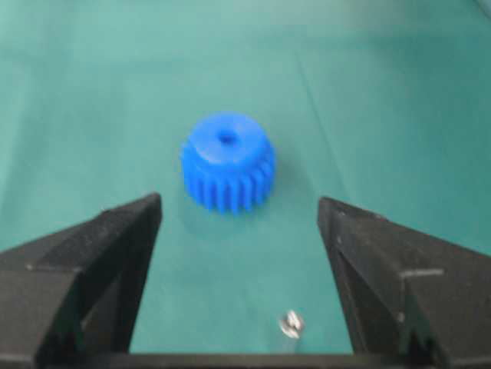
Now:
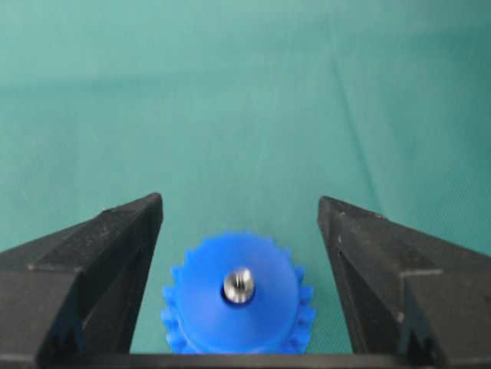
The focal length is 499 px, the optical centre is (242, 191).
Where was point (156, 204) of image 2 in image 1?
on the gripper
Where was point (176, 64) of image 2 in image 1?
[189, 44]
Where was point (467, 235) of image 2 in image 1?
[377, 139]
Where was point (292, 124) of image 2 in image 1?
[266, 78]
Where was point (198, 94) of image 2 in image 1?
[204, 61]
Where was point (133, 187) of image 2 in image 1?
[161, 111]
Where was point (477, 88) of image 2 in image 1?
[389, 61]
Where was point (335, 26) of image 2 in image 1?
[297, 26]
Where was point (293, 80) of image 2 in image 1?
[268, 55]
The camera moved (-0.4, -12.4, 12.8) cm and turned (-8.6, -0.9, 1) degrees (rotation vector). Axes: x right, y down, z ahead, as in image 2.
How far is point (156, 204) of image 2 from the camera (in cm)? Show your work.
Same point in image 1: it moves with the camera, so can't triangulate
Estimated depth ≈ 15.5 cm
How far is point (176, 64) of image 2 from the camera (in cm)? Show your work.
Same point in image 1: (189, 44)
Lens distortion: small
With the camera's turn undone = (189, 44) rotated by (8.6, 0.9, -1) degrees = (191, -41)
Parallax in y = -41 − 64 = -105 px
Pixels from centre = -41 − 191 = -232 px
Depth = (focal length × move down − pixels from centre × move ahead) / parallax = (499 × (-12.4) − (-232) × 12.8) / (-105) = (-6187.6 − (-2969.6)) / (-105) = -3218 / (-105) = 30.6 cm
